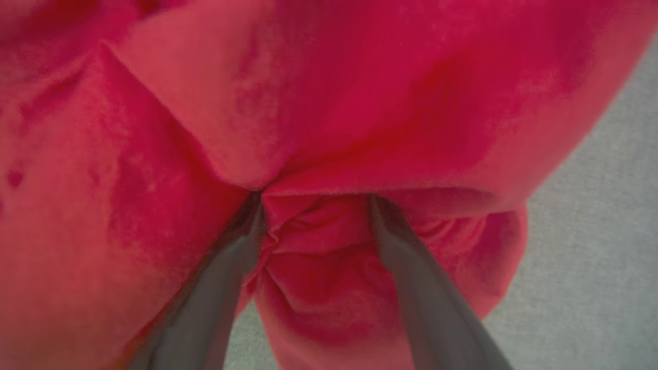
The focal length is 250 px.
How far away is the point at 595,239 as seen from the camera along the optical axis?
0.11 metres

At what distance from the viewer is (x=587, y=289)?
117mm

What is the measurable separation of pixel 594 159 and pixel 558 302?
0.07 metres

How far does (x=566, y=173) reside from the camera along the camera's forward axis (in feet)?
0.35

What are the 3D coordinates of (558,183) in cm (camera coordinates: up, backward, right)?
(-0.3, -10.6, 10.2)

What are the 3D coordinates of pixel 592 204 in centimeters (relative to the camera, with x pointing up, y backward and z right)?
(-1.2, -10.9, 12.3)

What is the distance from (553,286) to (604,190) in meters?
0.05

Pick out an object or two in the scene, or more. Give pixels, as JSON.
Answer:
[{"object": "garment", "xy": [329, 103]}]

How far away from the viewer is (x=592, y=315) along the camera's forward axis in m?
0.12

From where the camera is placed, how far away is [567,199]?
10.8cm

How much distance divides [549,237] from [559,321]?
50 millimetres

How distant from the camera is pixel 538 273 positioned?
0.11 m

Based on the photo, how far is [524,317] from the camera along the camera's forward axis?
0.12 meters

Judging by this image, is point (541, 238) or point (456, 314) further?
point (541, 238)

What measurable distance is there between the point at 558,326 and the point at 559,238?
0.05 meters

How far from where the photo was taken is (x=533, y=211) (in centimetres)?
10.7
